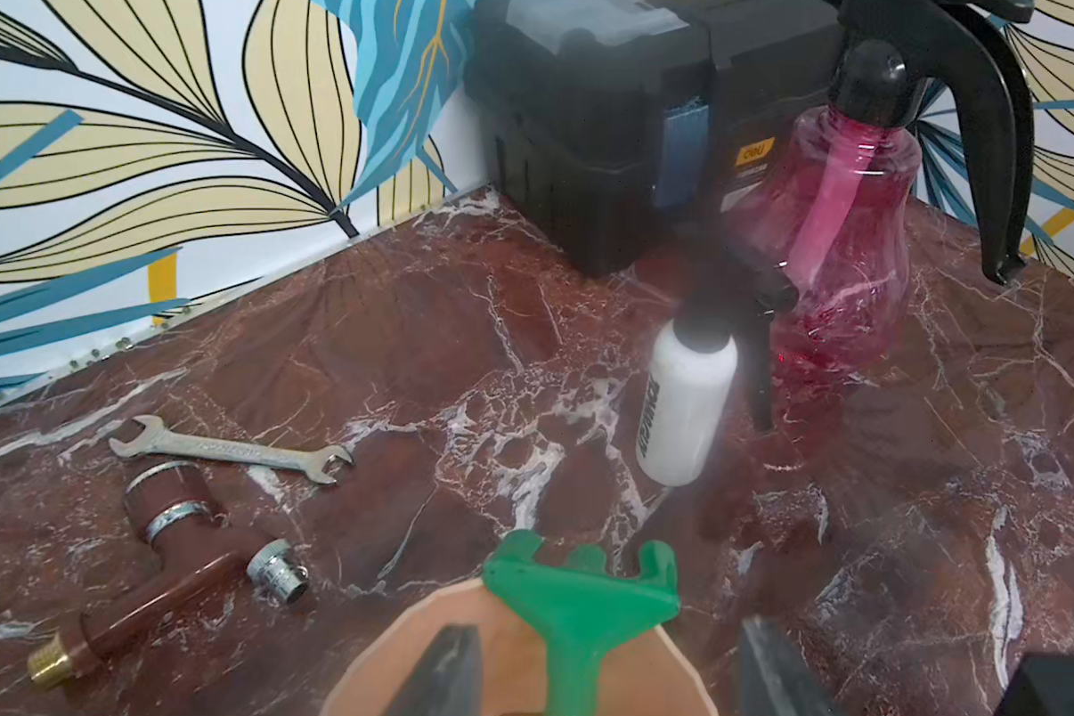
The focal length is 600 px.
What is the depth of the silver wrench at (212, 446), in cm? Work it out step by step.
True size ≈ 13.4 cm
Edges: (135, 436), (349, 464)
Size in pixels = √((349 − 135)² + (464 − 436)²) = 216 px
Distance from the camera = focal length × true size ÷ size in pixels = 600 × 13.4 ÷ 216 = 37.2 cm
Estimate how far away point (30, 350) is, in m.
0.422
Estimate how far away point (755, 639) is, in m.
0.089
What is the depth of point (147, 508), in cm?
32.1
